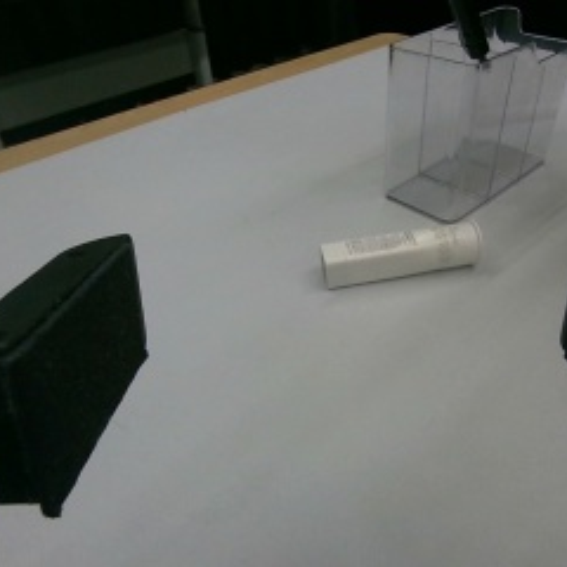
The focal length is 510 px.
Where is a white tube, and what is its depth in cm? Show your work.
Pixel: (407, 253)
Edges: (325, 266), (481, 240)
Size in pixels = √((481 - 325)² + (266 - 240)²) = 158 px
True size ≈ 8.8 cm
Depth = focal length · true size / size in pixels = 510 · 8.8 / 158 = 28.4 cm
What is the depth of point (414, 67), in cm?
29.3
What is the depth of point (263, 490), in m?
0.199
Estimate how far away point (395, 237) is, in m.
0.289
